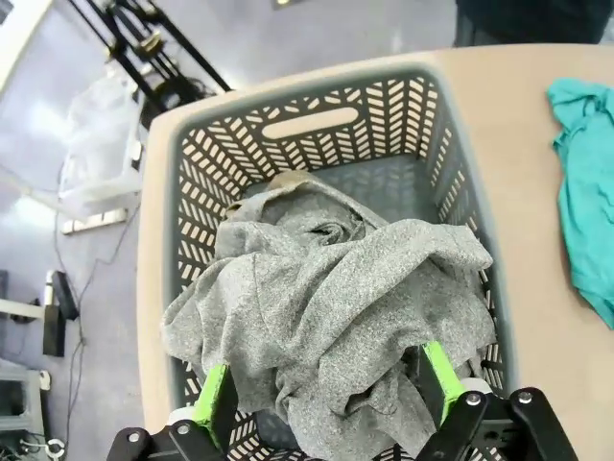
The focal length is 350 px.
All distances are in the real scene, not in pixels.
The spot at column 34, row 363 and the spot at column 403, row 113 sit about 206.6 cm from each other.
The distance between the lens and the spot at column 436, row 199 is 31.7 cm.
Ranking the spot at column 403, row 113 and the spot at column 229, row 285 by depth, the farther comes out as the spot at column 403, row 113.
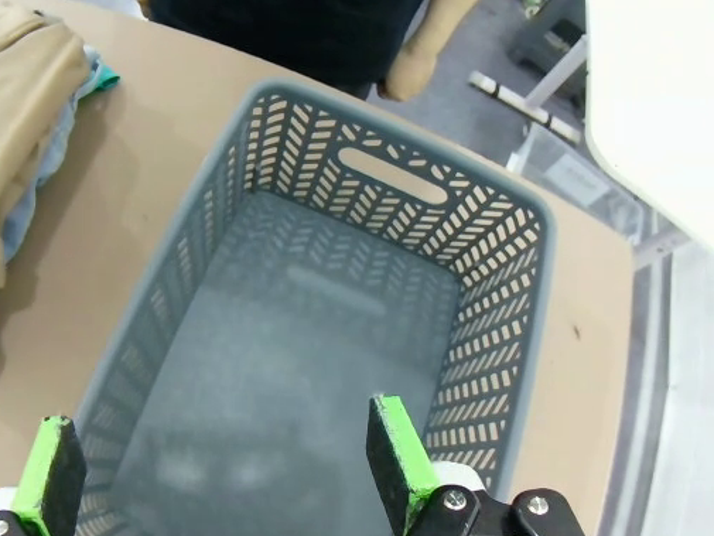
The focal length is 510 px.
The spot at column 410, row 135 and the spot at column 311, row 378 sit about 18.5 cm from each other.
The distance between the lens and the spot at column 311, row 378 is 36.7 cm.
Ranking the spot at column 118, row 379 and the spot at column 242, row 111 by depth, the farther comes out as the spot at column 242, row 111.
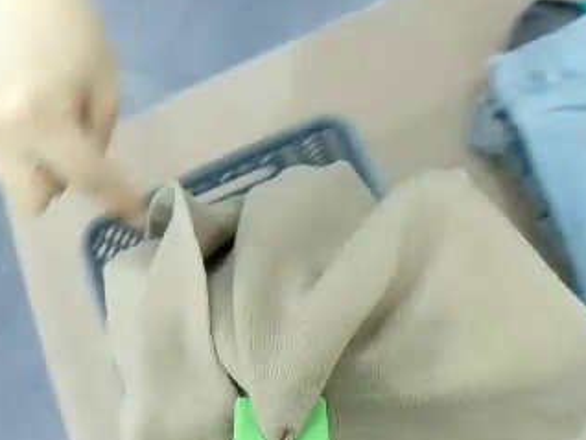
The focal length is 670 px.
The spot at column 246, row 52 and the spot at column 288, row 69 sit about 100.5 cm from each other.
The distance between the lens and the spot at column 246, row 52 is 157.3 cm.
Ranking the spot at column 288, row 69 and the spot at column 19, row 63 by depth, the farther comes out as the spot at column 288, row 69.
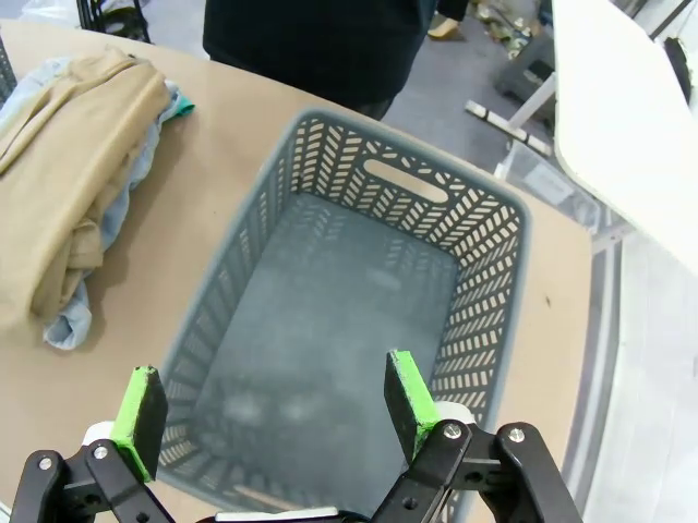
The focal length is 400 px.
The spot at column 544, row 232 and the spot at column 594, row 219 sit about 142.4 cm from each other.
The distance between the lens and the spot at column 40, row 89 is 27.3 cm.
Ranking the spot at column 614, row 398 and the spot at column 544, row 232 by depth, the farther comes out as the spot at column 614, row 398.
